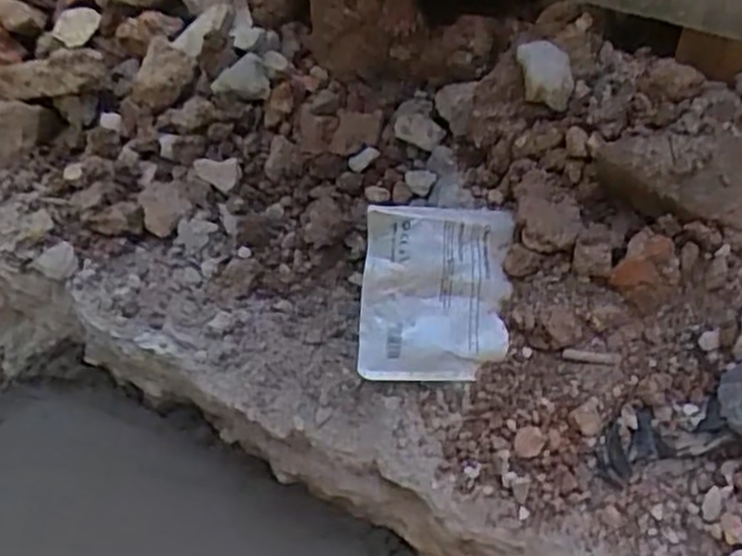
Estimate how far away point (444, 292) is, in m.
0.493
